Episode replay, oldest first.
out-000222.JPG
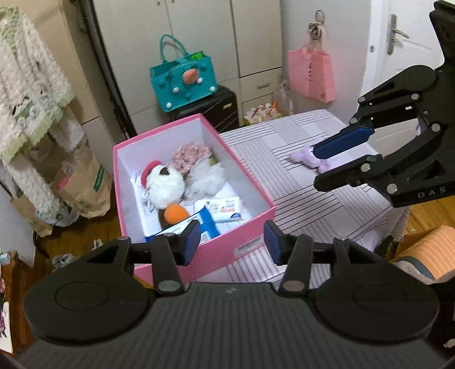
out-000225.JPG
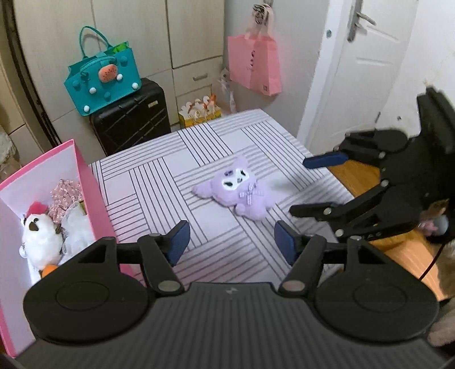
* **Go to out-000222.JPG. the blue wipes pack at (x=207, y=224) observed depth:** 0.329 m
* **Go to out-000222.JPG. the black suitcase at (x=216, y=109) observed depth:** 1.005 m
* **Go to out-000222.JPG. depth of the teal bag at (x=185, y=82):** 0.854 m
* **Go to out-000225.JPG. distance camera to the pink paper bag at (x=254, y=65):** 0.873 m
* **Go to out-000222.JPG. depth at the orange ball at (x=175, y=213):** 0.354 m
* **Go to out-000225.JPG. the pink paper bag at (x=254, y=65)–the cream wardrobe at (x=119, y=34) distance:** 0.638 m
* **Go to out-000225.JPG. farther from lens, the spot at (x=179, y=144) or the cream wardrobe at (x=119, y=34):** the cream wardrobe at (x=119, y=34)
